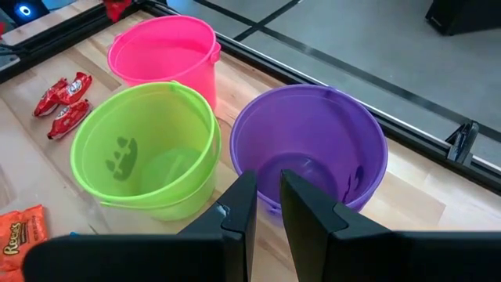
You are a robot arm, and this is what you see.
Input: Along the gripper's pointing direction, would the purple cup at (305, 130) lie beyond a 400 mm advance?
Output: no
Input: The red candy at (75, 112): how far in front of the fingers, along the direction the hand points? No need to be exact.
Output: 314 mm
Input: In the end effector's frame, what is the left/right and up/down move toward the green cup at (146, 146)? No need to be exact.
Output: 154 mm left, 77 mm down
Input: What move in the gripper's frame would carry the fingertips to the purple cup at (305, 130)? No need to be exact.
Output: 62 mm right, 49 mm down, 217 mm forward
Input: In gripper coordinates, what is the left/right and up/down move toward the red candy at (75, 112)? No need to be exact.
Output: 301 mm left, 50 mm down
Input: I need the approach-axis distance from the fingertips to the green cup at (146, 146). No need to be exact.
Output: 233 mm
